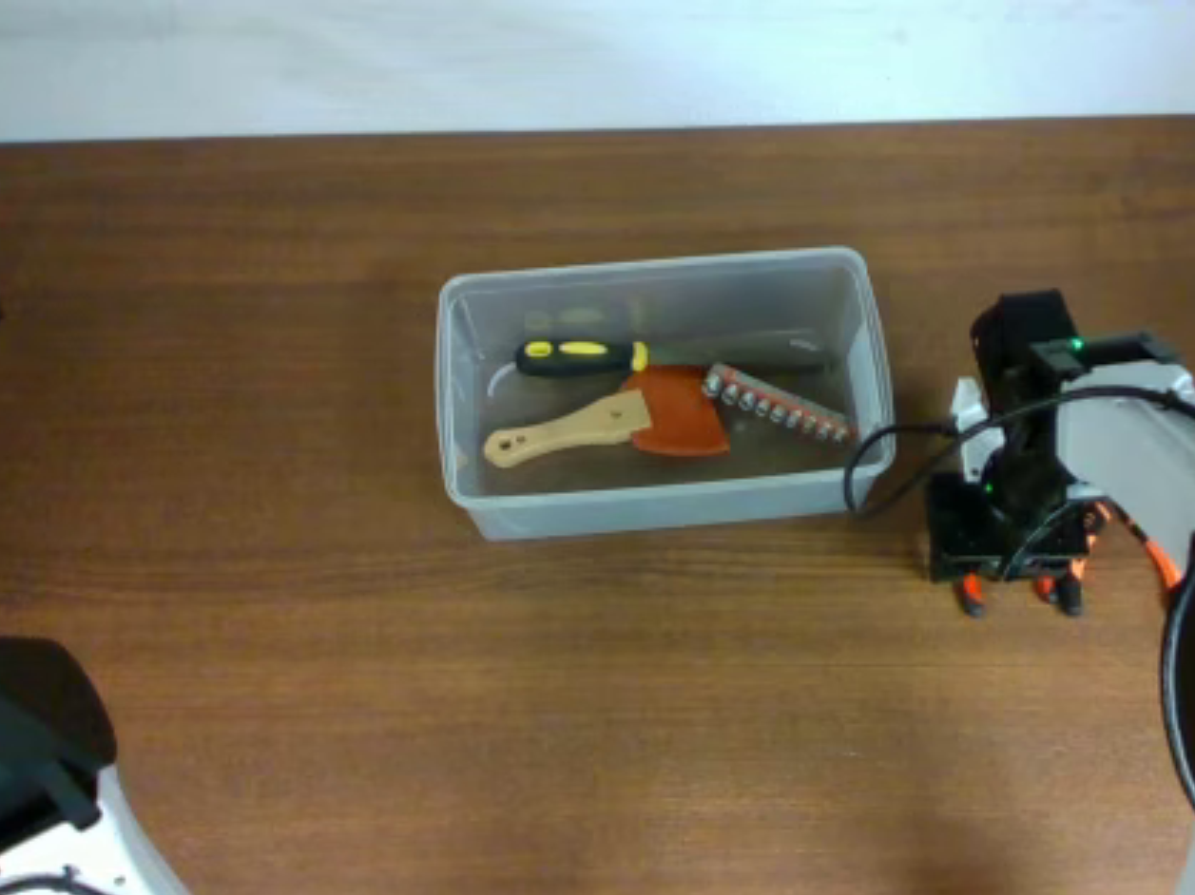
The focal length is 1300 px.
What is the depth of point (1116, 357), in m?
0.694
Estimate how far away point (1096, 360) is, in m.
0.693
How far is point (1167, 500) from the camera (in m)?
0.596
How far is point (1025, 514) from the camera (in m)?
0.808
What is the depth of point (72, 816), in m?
0.555
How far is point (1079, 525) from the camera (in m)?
0.870
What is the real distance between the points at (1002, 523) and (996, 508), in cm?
1.1
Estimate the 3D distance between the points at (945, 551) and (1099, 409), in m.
0.209
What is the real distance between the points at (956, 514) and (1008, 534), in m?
0.041
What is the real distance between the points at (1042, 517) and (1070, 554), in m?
0.058
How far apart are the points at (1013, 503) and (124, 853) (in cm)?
53.1
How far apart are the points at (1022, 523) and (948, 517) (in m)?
0.058
